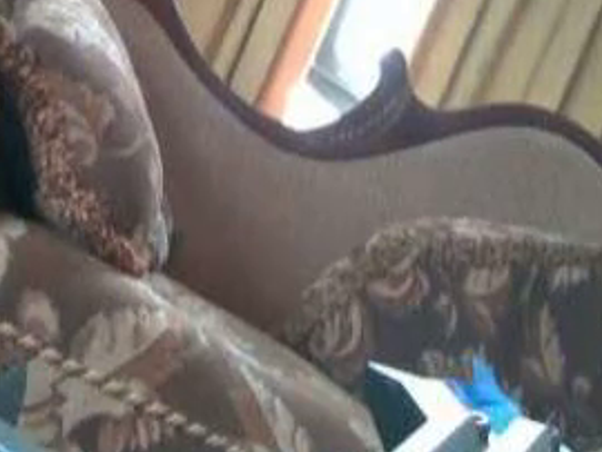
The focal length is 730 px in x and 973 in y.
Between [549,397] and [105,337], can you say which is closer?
[105,337]

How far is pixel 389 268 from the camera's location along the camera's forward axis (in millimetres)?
1502

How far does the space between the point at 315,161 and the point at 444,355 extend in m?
0.455

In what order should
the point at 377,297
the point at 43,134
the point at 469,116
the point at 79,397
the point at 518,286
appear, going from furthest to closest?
the point at 469,116 → the point at 518,286 → the point at 377,297 → the point at 43,134 → the point at 79,397

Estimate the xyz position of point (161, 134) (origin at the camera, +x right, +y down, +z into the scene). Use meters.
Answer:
(-0.303, -0.149, 1.549)

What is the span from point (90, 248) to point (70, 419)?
0.574 feet

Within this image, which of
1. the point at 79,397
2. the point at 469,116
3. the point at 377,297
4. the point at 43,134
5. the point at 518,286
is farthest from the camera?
the point at 469,116

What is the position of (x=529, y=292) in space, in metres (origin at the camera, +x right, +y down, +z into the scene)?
(0.461, 0.099, 1.636)

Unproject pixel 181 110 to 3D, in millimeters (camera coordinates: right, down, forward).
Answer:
(-267, -194, 1596)

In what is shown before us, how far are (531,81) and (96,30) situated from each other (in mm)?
1805

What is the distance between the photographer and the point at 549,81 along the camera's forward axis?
255.0cm

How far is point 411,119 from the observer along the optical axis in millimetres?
1847

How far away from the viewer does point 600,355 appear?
1.695 meters

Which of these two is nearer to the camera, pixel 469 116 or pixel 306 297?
pixel 306 297

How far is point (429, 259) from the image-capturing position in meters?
1.545

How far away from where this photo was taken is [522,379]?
159.7cm

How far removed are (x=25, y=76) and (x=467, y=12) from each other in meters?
1.835

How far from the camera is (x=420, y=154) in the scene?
1.836 metres

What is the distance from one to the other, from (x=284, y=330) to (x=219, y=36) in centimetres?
87.9

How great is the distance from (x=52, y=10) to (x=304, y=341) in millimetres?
705

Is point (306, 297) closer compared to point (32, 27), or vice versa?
point (32, 27)

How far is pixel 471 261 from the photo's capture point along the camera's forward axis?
5.233 ft

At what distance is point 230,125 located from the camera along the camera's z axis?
1.661 meters
